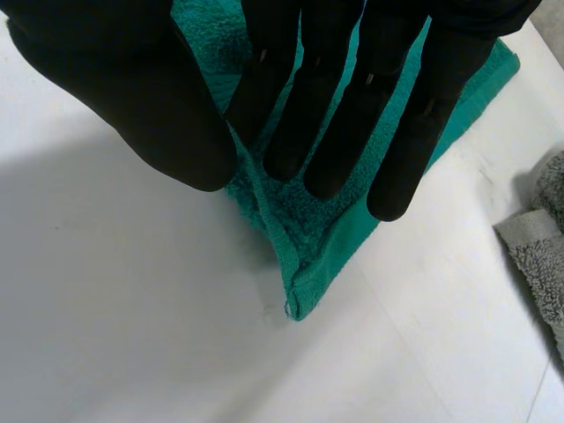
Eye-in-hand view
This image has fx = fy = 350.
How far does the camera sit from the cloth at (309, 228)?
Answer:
150 millimeters
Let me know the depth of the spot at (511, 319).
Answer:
213 millimeters
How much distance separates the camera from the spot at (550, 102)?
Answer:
405 millimeters
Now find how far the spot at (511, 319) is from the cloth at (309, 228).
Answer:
157 millimeters
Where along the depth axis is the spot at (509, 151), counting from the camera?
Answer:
302 millimeters
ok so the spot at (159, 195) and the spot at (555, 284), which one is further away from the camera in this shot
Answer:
the spot at (555, 284)
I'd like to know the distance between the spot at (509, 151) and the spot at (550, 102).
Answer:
173 millimeters
